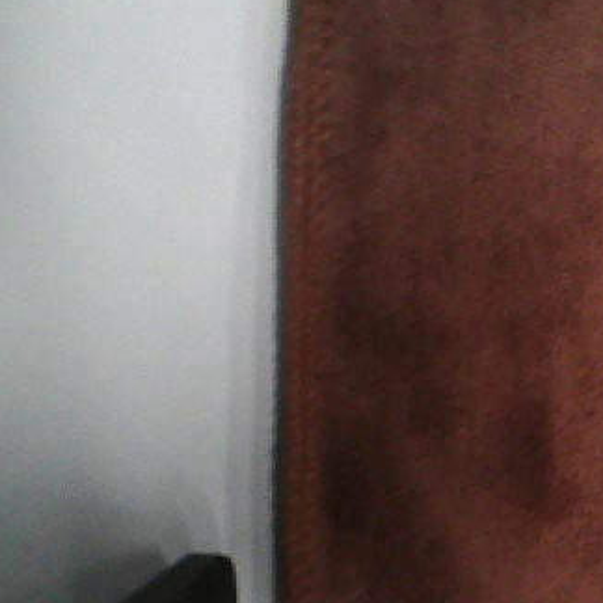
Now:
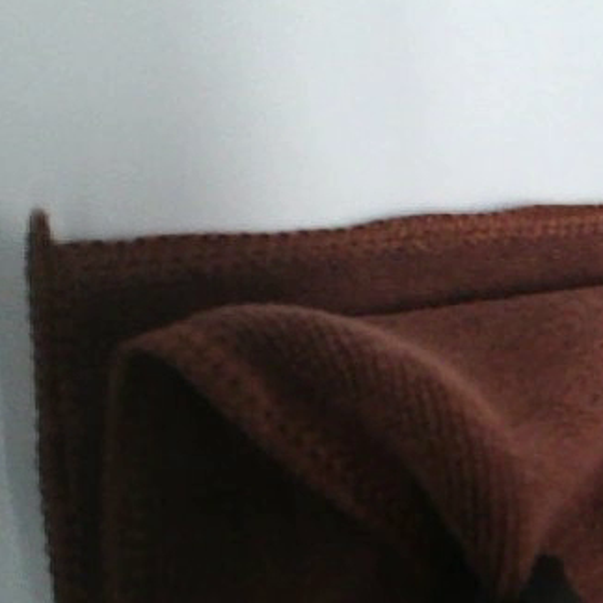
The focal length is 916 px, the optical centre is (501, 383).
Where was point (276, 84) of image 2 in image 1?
out of view
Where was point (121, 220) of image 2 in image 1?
out of view
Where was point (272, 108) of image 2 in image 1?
out of view
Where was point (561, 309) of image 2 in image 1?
out of view
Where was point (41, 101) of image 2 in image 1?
out of view
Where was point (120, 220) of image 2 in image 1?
out of view
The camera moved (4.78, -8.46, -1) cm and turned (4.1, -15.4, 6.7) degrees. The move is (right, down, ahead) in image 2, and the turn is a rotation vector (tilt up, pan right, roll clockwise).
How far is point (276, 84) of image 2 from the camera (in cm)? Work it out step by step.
Same point in image 1: out of view, so can't triangulate
Estimated depth ≈ 14.9 cm
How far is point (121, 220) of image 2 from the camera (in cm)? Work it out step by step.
Same point in image 1: out of view, so can't triangulate
Estimated depth ≈ 13.6 cm
